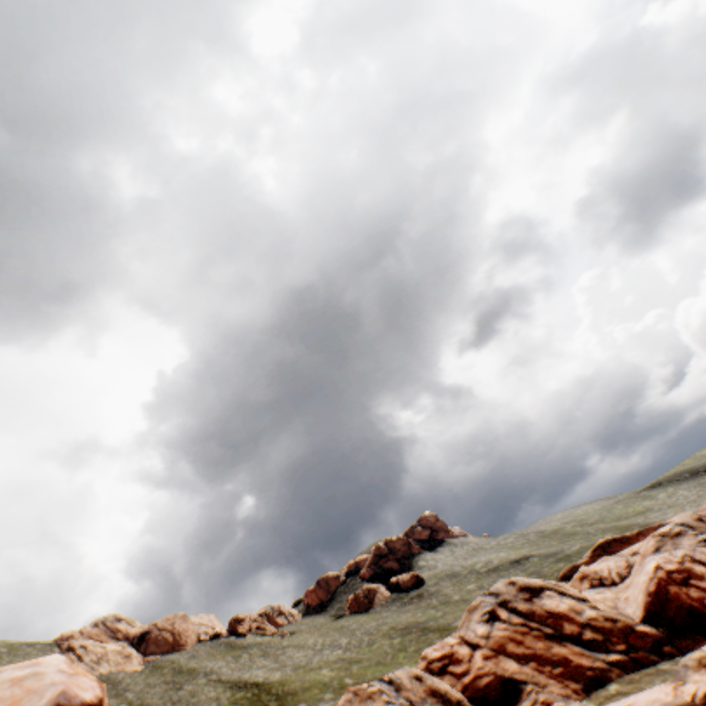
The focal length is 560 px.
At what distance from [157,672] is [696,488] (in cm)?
7850

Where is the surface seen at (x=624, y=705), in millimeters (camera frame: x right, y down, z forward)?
(13749, 18450, 31464)

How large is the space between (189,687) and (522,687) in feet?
139

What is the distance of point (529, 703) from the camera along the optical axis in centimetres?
3646

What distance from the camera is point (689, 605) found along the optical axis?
4188 centimetres

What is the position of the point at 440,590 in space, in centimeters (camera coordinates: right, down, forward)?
(1131, 3358, 8118)

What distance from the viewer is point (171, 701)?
196ft

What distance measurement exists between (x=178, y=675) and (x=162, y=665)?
23.6 feet

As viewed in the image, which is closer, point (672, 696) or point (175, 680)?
point (672, 696)

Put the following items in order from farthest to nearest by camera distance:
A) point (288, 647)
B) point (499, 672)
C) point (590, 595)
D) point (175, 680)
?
point (288, 647)
point (175, 680)
point (590, 595)
point (499, 672)

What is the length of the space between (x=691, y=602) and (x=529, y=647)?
37.7ft

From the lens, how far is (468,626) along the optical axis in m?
44.0

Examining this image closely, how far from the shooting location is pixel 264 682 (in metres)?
58.4

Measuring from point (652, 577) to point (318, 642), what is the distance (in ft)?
152

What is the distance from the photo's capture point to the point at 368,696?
32662mm

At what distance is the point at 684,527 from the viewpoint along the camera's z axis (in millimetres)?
50777

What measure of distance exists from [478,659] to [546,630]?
17.7 feet

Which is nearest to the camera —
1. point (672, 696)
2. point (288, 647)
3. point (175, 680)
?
point (672, 696)

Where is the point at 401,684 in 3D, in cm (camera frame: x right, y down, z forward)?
(256, 2015, 3462)

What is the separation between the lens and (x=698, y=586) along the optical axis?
43.2m

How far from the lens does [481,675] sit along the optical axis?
39273 millimetres

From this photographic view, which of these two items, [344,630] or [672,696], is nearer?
[672,696]

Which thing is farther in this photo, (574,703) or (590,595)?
(590,595)
